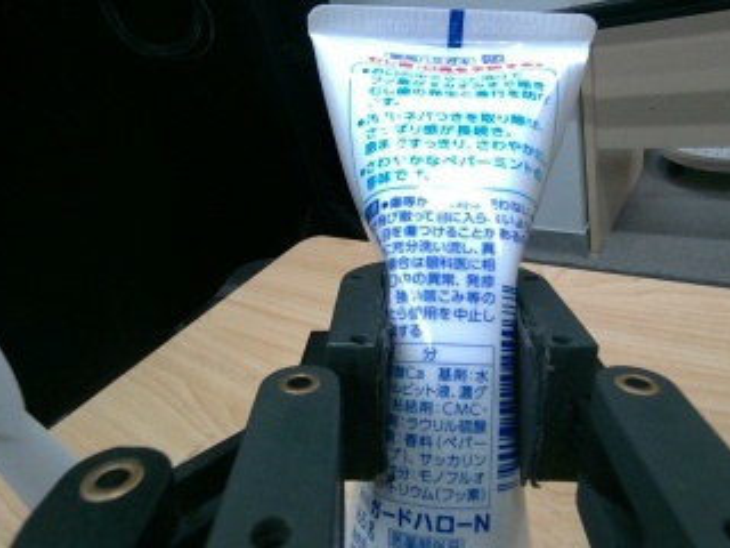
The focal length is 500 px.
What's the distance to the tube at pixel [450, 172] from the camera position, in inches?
3.5 in
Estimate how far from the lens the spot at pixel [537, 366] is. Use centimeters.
7.4 cm
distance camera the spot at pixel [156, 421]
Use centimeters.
39.2 cm
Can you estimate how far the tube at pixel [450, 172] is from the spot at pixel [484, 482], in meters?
0.053 m
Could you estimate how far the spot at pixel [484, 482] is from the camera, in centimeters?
7.9 cm
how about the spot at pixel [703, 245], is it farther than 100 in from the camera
no
